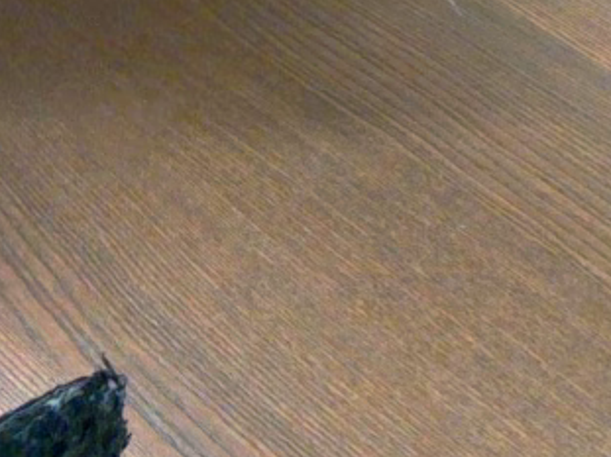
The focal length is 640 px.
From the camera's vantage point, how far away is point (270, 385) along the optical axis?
282 mm

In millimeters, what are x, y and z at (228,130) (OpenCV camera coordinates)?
(-37, -50, 334)

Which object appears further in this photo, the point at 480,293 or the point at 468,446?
the point at 480,293

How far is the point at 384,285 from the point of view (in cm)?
29.0

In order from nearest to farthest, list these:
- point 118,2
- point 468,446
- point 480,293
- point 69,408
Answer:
point 69,408
point 468,446
point 480,293
point 118,2

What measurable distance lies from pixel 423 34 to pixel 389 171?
86 mm

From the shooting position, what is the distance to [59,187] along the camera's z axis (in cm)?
33.6

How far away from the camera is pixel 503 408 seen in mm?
261

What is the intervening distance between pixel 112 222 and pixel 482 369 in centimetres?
18.5

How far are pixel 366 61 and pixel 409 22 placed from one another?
1.39 inches

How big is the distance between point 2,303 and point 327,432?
15.8cm

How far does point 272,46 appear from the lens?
350 millimetres

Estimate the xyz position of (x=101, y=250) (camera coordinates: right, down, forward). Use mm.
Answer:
(-92, 9, 320)

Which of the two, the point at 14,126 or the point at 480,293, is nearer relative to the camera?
the point at 480,293

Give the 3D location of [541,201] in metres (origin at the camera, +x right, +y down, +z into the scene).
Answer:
(0.113, -0.013, 0.292)

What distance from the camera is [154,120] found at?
34.3 centimetres

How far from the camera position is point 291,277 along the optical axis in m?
0.299

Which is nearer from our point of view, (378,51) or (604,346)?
(604,346)

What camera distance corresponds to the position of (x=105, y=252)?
1.046 ft

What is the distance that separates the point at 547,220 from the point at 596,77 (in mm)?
89

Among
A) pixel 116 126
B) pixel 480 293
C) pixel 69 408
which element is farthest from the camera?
pixel 116 126

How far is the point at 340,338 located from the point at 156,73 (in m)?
0.175

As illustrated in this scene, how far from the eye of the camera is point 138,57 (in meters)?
0.360
